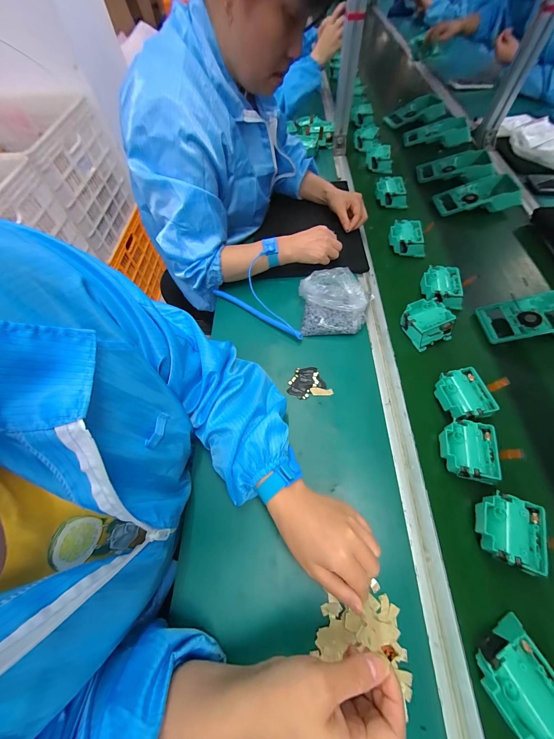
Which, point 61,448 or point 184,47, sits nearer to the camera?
point 61,448

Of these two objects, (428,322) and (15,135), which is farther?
(15,135)

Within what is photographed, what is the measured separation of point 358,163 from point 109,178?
0.989 m

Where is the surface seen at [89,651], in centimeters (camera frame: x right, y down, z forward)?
(-15.7, 23.7, 22.4)

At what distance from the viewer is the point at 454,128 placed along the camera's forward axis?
0.837m

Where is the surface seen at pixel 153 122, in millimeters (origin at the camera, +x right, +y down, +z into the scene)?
(-178, -357, 386)

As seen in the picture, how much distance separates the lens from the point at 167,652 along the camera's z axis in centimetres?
26.4

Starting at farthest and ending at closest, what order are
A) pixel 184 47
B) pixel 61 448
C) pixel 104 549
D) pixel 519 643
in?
pixel 184 47
pixel 519 643
pixel 104 549
pixel 61 448

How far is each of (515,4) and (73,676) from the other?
2.344 m

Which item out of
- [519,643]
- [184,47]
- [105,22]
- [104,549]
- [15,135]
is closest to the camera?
[104,549]

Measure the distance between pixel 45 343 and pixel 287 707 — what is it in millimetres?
335

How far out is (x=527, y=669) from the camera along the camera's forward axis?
0.868 feet

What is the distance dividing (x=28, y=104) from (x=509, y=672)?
6.429 ft

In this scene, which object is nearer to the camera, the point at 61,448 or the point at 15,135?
the point at 61,448

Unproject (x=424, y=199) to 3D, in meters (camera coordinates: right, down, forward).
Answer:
(0.399, -0.458, 0.720)

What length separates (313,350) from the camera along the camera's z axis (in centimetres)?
48.8

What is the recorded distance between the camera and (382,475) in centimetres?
38.4

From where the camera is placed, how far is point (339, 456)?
1.315 feet

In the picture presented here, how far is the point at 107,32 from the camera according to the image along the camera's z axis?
923 mm

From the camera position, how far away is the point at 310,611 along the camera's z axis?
0.322m

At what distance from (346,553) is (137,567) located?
0.207 m

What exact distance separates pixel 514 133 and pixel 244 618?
1429 mm

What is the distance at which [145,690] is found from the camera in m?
0.237
